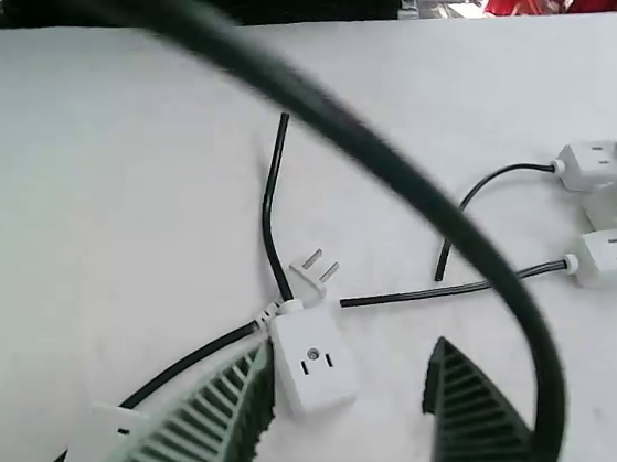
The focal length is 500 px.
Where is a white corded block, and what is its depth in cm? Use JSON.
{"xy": [316, 366], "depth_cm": 21.2}
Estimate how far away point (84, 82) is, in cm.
27.9
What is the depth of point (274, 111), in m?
0.28
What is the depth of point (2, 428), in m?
0.21
